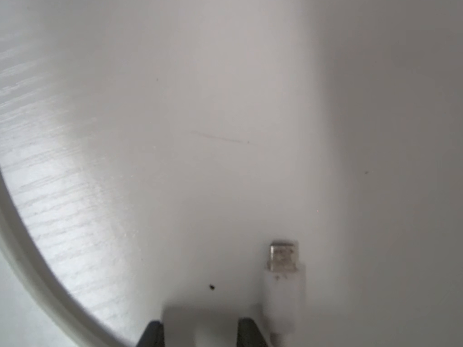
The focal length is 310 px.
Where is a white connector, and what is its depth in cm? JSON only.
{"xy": [282, 276], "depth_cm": 10.0}
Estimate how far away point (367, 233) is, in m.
0.099
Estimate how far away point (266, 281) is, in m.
0.100
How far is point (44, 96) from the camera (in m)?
0.091
